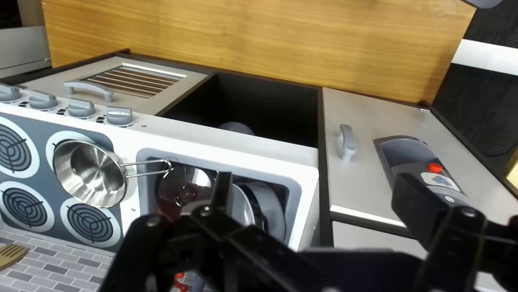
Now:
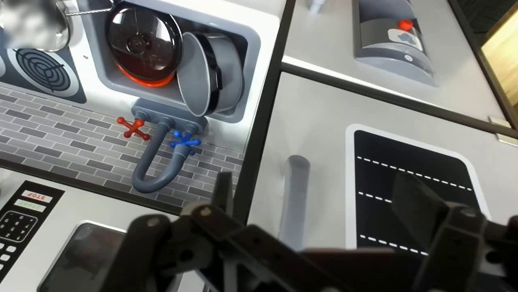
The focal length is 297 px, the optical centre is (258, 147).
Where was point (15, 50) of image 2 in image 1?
[68, 206]
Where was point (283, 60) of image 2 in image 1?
[331, 209]
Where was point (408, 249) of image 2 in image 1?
out of view
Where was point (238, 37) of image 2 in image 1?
[279, 186]
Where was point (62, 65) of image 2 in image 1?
[109, 218]
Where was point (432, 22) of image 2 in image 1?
[453, 160]
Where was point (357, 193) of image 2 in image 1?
out of view
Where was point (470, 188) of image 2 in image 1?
out of view
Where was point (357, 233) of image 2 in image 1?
out of view
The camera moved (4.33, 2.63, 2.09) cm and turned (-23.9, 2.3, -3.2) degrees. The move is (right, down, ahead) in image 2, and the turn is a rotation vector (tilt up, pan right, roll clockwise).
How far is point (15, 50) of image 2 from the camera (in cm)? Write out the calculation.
Same point in image 1: (68, 206)
Lens distortion: small
Without the rotation = (68, 206) rotated by (23.9, -2.3, 3.2) degrees = (49, 69)
Disparity in x = 49 - 15 = 34 px
Pixels from centre = 49 - 258 = -209 px
Depth = (focal length * move right - pixels from centre * move ahead) / disparity = (297 * 4.33 - (-209) * 2.09) / 34 = (1286.01 - (-436.81)) / 34 = 1722.82 / 34 = 50.7 cm
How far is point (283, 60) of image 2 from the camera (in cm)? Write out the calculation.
Same point in image 1: (331, 209)
Lens distortion: small
Without the rotation = (331, 209) rotated by (23.9, -2.3, 3.2) degrees = (318, 87)
Disparity in x = 318 - 283 = 35 px
Pixels from centre = 318 - 258 = 60 px
Depth = (focal length * move right - pixels from centre * move ahead) / disparity = (297 * 4.33 - 60 * 2.09) / 35 = (1286.01 - 125.4) / 35 = 1160.61 / 35 = 33.2 cm
